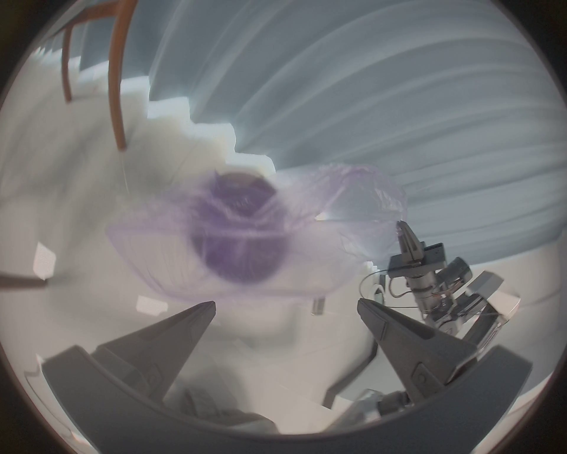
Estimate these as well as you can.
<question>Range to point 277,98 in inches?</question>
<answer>13.7</answer>
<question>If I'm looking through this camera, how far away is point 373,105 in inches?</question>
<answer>12.9</answer>
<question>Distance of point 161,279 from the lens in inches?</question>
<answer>12.5</answer>
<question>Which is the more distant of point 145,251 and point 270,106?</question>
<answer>point 270,106</answer>
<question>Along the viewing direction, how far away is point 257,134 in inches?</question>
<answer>16.4</answer>
